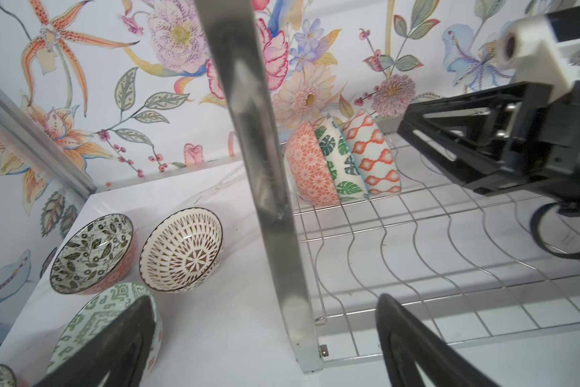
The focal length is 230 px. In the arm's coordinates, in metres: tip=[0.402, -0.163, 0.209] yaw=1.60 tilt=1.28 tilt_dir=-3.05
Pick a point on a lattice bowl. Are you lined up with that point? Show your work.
Lattice bowl: pixel (182, 248)
Going straight down, the gripper lands at: (301, 383)
Gap right in the picture ~ -0.161 m
Gap up in the picture ~ 0.150 m
Picture right, in the arm's axes = (cos(yaw), sin(yaw)) = (cos(1.60), sin(1.60)) = (-0.029, 1.000)
Picture up, in the arm's axes = (-sin(yaw), cos(yaw)) = (-1.000, -0.029)
Move = gap right * picture right + gap up * picture up = -0.161 * (-0.029, 1.000) + 0.150 * (-1.000, -0.029) = (-0.145, -0.165) m
Target = tip + move = (0.402, -0.163) + (-0.145, -0.165) = (0.257, -0.328) m
Distance to move = sqrt((-0.145)**2 + (-0.165)**2) = 0.220 m
Lined up (within 0.02 m)? 0.220 >= 0.02, so no
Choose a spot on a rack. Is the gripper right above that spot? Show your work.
Rack: pixel (435, 244)
Going straight down, the gripper lands at: (301, 383)
Gap right in the picture ~ 0.189 m
Gap up in the picture ~ 0.123 m
Picture right, in the arm's axes = (cos(yaw), sin(yaw)) = (cos(1.60), sin(1.60)) = (-0.029, 1.000)
Picture up, in the arm's axes = (-sin(yaw), cos(yaw)) = (-1.000, -0.029)
Move = gap right * picture right + gap up * picture up = 0.189 * (-0.029, 1.000) + 0.123 * (-1.000, -0.029) = (-0.128, 0.185) m
Target = tip + move = (0.402, -0.163) + (-0.128, 0.185) = (0.274, 0.022) m
Distance to move = sqrt((-0.128)**2 + 0.185**2) = 0.225 m
Lined up (within 0.02 m)? 0.225 >= 0.02, so no
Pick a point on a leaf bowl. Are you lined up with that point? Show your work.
Leaf bowl: pixel (94, 261)
Going straight down, the gripper lands at: (301, 383)
Gap right in the picture ~ -0.313 m
Gap up in the picture ~ 0.148 m
Picture right, in the arm's axes = (cos(yaw), sin(yaw)) = (cos(1.60), sin(1.60)) = (-0.029, 1.000)
Picture up, in the arm's axes = (-sin(yaw), cos(yaw)) = (-1.000, -0.029)
Move = gap right * picture right + gap up * picture up = -0.313 * (-0.029, 1.000) + 0.148 * (-1.000, -0.029) = (-0.139, -0.317) m
Target = tip + move = (0.402, -0.163) + (-0.139, -0.317) = (0.263, -0.480) m
Distance to move = sqrt((-0.139)**2 + (-0.317)**2) = 0.346 m
Lined up (within 0.02 m)? 0.346 >= 0.02, so no
